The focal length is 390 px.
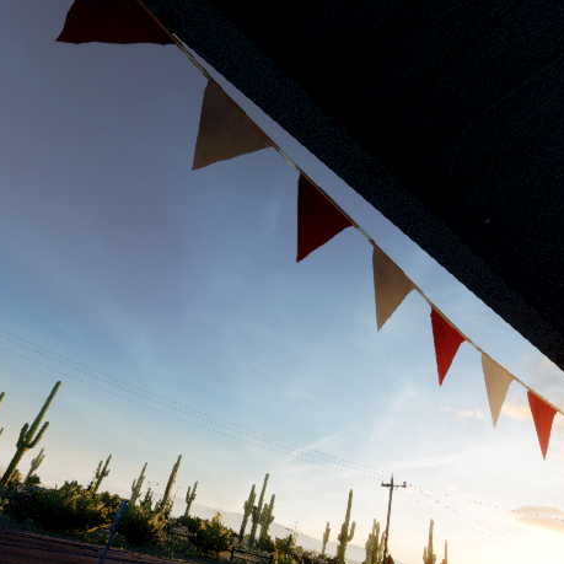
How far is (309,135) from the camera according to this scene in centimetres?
223

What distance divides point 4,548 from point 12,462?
31260mm

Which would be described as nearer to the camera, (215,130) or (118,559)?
(215,130)

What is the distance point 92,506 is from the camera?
16.4 meters

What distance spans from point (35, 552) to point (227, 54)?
13.0m

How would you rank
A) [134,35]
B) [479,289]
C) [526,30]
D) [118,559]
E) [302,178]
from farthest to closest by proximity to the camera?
1. [118,559]
2. [479,289]
3. [526,30]
4. [302,178]
5. [134,35]

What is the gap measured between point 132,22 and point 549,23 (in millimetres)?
1759

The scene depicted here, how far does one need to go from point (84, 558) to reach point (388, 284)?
533 inches

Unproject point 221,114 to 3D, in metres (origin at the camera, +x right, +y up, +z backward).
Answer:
(-0.23, 0.64, -1.62)

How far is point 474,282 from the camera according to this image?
9.22 feet

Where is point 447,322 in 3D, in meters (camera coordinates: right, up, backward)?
(0.93, -0.24, -2.16)

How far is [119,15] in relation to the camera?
1472 mm

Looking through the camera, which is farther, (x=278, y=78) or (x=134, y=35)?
(x=278, y=78)

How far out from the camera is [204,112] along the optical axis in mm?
1569

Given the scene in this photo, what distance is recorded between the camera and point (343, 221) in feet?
6.08

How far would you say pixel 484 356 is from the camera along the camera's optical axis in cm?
229

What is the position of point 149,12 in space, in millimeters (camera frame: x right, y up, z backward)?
(-478, 958, -1543)

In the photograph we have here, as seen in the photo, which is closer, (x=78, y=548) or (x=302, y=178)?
(x=302, y=178)

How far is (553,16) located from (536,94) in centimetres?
34

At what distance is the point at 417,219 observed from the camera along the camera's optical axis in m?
2.50

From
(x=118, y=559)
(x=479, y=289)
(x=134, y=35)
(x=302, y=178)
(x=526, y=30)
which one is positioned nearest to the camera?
(x=134, y=35)

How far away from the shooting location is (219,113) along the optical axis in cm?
162

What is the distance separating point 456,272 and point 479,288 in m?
0.25
